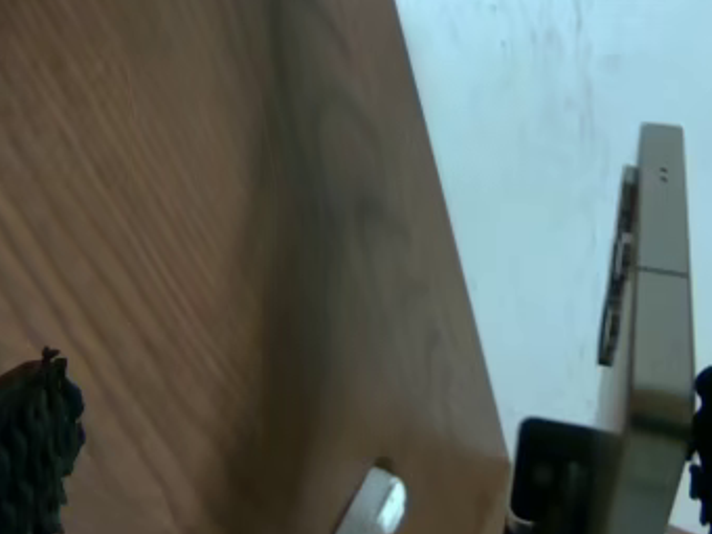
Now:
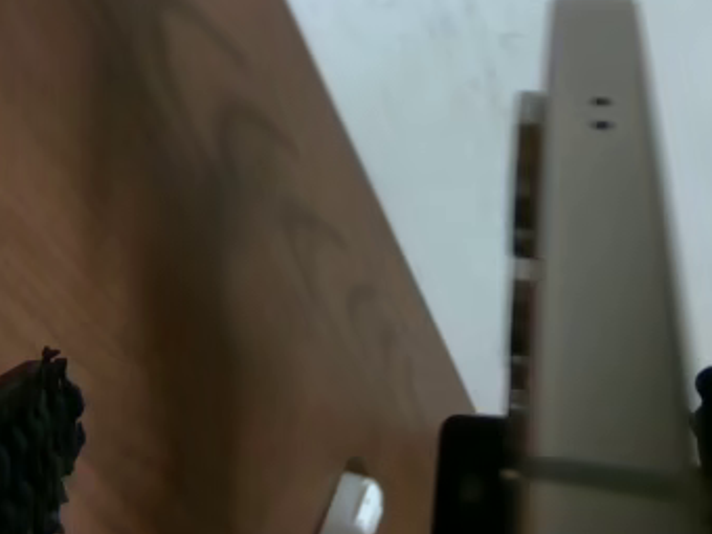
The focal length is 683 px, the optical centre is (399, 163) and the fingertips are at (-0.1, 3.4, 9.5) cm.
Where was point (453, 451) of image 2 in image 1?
[529, 446]
